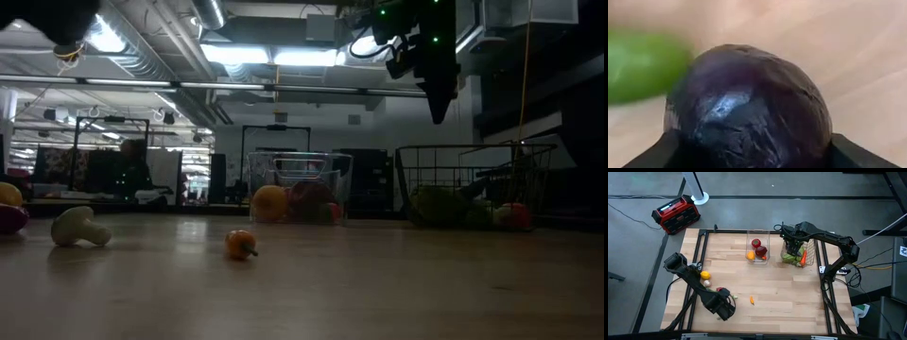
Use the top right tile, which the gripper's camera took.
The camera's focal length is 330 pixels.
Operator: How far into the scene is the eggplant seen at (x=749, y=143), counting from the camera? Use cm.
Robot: 8.6 centimetres
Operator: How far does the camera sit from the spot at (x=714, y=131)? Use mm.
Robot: 88 millimetres
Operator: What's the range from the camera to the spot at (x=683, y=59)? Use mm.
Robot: 146 millimetres
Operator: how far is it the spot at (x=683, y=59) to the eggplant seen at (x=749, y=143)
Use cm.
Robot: 7.3 centimetres
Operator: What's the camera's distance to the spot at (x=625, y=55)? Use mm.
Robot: 131 millimetres
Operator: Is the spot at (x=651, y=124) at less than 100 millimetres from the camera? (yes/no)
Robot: No
